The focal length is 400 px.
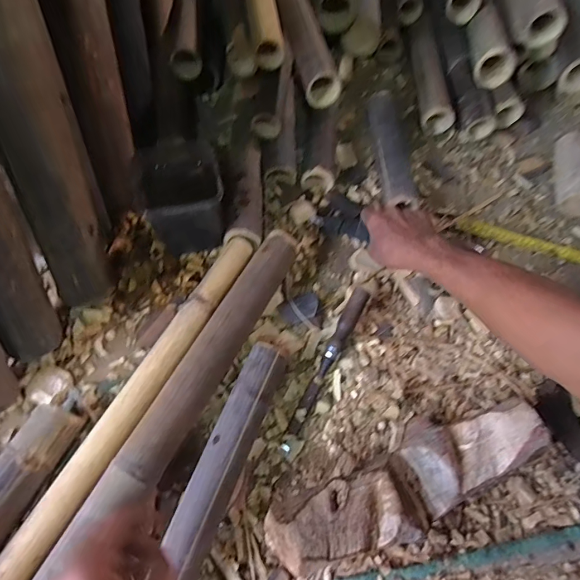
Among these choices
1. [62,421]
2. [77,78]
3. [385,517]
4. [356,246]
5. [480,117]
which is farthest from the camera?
[480,117]

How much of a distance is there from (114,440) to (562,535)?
21.05 inches

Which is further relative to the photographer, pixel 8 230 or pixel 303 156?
pixel 303 156

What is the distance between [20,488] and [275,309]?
0.358 m

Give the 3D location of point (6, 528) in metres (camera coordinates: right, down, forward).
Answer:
(-0.294, 0.248, 0.413)

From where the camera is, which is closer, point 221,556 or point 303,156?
point 221,556

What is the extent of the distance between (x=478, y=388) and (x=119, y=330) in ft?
1.658

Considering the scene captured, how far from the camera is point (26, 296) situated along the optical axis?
0.467 meters

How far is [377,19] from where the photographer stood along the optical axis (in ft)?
2.592

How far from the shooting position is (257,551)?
43.7cm

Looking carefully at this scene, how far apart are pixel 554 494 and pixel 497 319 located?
0.273m

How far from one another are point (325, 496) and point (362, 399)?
0.456ft

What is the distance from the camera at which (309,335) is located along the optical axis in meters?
0.557

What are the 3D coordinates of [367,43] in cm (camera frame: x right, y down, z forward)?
(15.7, -49.6, 80.2)

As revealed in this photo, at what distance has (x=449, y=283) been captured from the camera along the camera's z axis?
1.429 feet

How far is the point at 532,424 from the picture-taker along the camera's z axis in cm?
45.2

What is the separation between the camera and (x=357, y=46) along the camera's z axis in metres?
0.799

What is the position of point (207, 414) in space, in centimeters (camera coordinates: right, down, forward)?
(-10.5, 15.9, 50.4)

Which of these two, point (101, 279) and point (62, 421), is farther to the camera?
point (101, 279)

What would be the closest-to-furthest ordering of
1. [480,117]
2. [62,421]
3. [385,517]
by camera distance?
[385,517]
[62,421]
[480,117]

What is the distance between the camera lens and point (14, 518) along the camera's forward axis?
419 mm

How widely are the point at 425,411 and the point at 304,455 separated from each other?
169 millimetres

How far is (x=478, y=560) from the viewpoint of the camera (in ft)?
1.428
